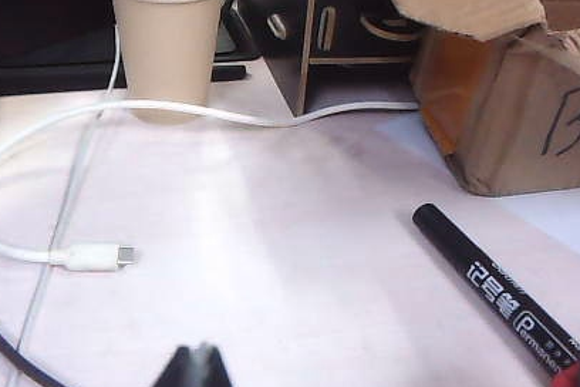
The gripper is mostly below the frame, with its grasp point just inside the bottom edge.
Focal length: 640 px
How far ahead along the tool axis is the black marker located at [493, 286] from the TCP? 15.9 cm
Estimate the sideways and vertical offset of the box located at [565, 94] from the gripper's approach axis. right 16.4 cm; down 7.7 cm
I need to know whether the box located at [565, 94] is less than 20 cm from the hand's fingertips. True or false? false
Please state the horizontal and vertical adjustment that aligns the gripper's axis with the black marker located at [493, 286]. right 11.4 cm; down 13.7 cm
